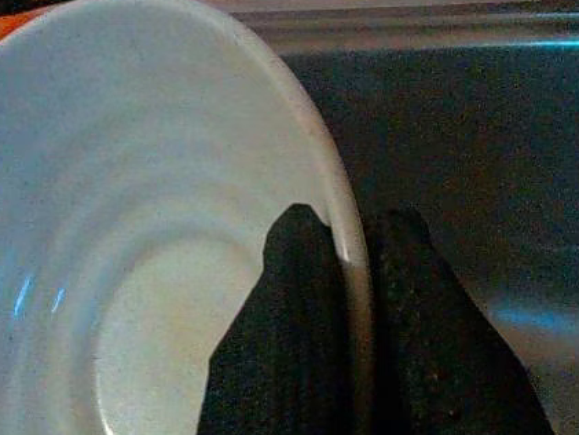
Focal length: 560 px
range offset pixel [36, 264] behind pixel [356, 348] (centimeters) = 9
the white plate near [79, 282] observed depth (centimeters) = 16
camera-nearest of pixel [48, 289] and pixel [505, 3] = pixel [48, 289]
the white plate near [79, 282] ↔ pixel [48, 289] distance (centimeters) = 1
